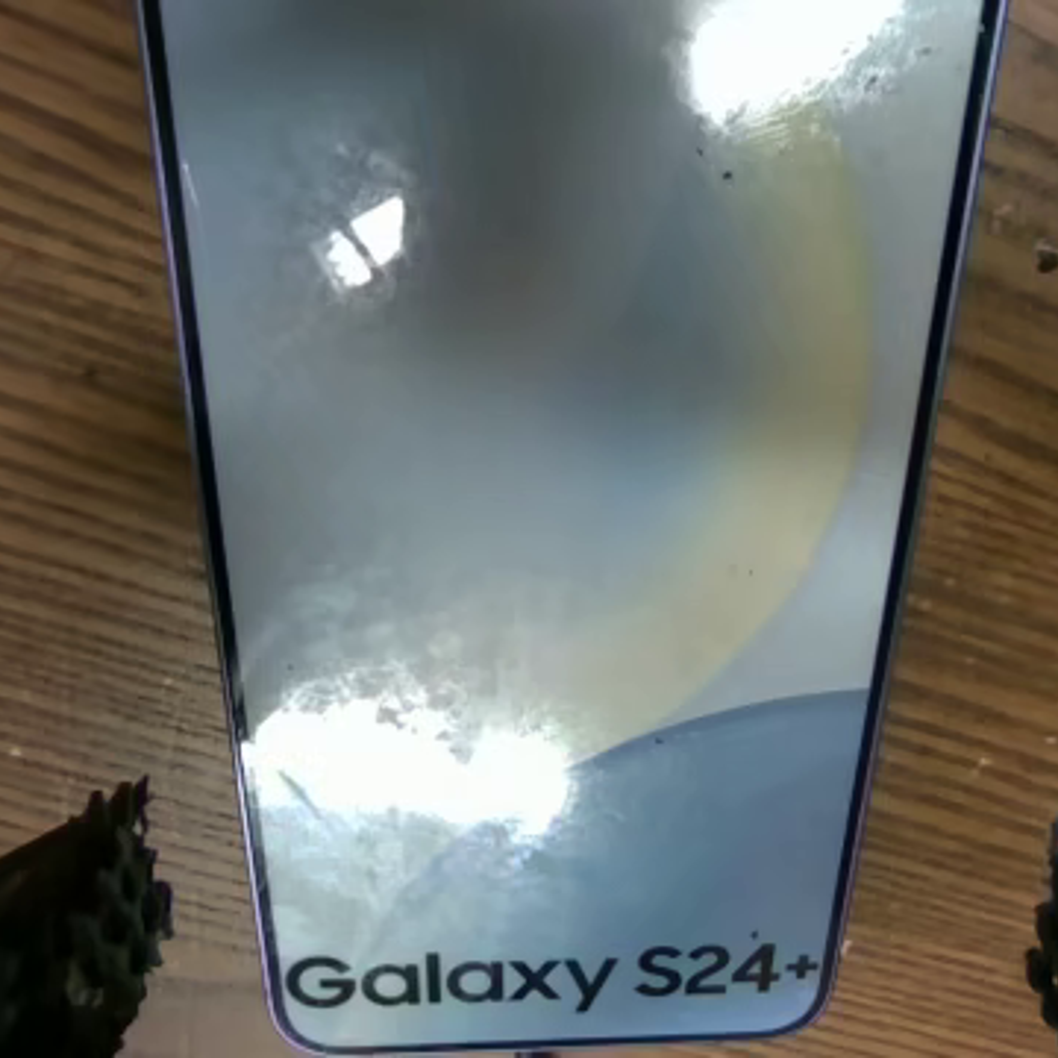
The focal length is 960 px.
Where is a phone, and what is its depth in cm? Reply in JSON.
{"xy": [565, 224], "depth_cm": 9.0}
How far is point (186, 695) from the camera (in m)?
0.123
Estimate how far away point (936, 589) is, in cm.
11.9
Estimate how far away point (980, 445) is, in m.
0.111
